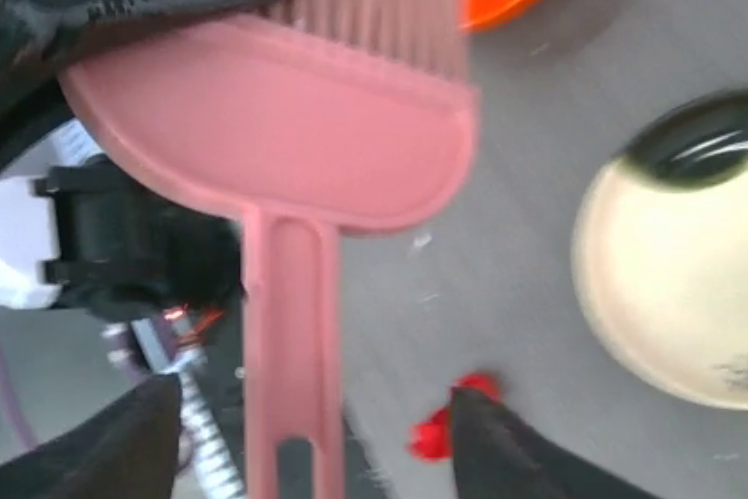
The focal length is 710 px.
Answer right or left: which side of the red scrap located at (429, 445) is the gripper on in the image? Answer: left
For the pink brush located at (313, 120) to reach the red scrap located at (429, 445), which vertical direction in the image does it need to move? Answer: down
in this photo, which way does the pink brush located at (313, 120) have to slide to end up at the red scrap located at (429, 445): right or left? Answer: right
